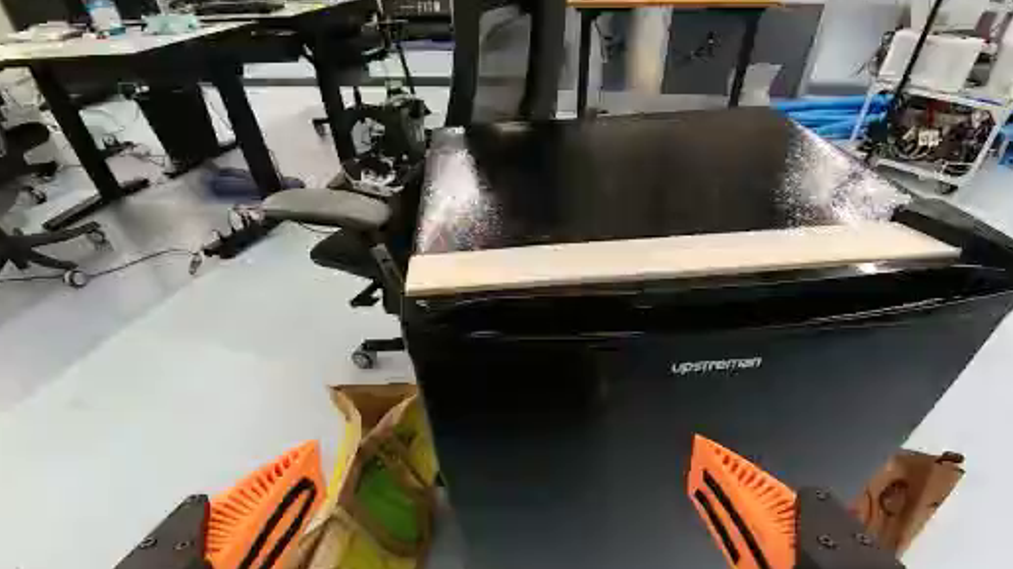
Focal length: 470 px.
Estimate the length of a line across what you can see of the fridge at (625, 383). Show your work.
Actual size ≈ 44.4 cm
Endpoints: (427, 397), (968, 361)
Apparent size = sqrt((968 - 427)^2 + (397 - 361)^2) = 542 px
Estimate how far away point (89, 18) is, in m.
1.567
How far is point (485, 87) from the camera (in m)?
0.750
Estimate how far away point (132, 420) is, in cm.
132.7
